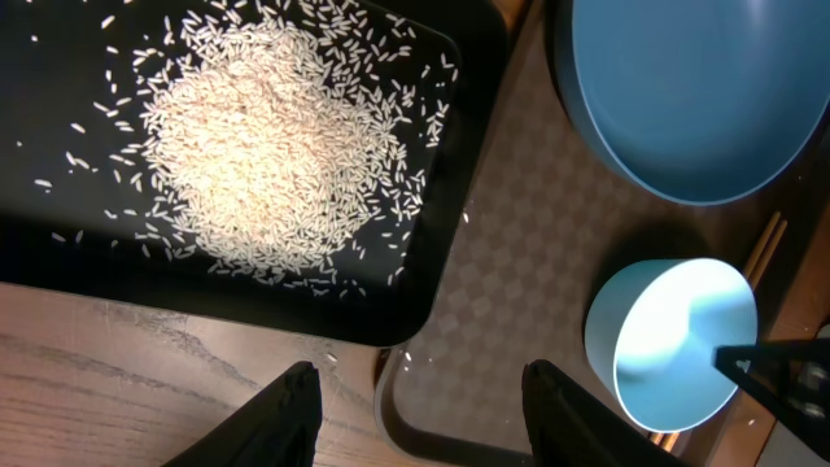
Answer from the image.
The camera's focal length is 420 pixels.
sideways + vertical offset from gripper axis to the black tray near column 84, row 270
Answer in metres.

Go 0.163 metres to the left and 0.034 metres down.

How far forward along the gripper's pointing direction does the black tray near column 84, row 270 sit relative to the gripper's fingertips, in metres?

The black tray near column 84, row 270: 0.104 metres.

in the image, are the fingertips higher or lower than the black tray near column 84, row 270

The fingertips are lower in the image.

